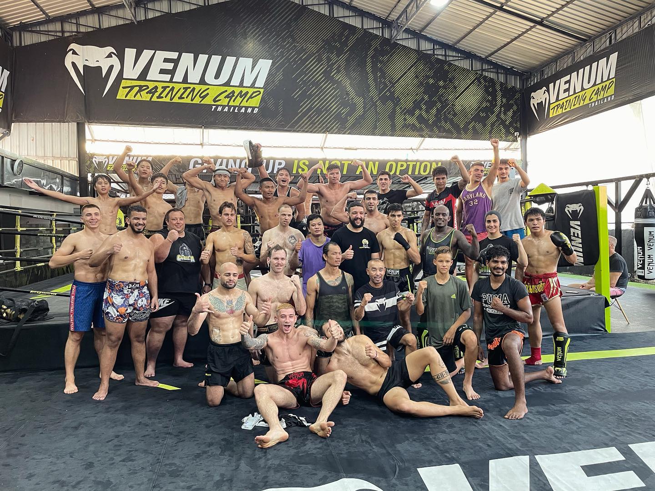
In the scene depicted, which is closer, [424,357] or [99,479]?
[99,479]

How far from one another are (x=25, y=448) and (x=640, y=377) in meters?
5.32

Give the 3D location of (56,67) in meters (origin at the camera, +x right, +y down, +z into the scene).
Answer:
(-8.01, -5.24, 11.84)

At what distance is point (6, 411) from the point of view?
132 inches

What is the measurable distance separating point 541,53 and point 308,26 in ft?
27.5

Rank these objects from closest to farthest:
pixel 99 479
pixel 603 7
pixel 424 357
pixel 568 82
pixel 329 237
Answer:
1. pixel 99 479
2. pixel 424 357
3. pixel 329 237
4. pixel 603 7
5. pixel 568 82

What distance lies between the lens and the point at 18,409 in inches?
133

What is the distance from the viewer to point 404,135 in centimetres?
1401

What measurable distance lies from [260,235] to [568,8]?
39.7 ft

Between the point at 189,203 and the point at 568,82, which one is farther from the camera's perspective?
the point at 568,82

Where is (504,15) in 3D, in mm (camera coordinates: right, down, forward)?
(5614, -7320, 12742)

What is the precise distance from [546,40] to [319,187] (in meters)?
12.5

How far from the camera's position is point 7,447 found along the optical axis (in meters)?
2.78

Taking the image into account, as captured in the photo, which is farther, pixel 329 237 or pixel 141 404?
pixel 329 237

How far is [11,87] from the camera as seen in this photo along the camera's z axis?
37.8 ft

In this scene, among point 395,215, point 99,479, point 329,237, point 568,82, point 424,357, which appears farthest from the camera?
point 568,82

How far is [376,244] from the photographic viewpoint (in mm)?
4375

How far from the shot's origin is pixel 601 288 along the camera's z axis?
584 cm

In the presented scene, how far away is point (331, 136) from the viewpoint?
45.5ft

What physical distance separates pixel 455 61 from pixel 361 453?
16.2m

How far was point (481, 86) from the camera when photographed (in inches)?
588

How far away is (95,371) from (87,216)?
5.84 ft

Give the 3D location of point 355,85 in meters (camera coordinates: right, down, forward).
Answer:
(0.94, -5.47, 13.72)
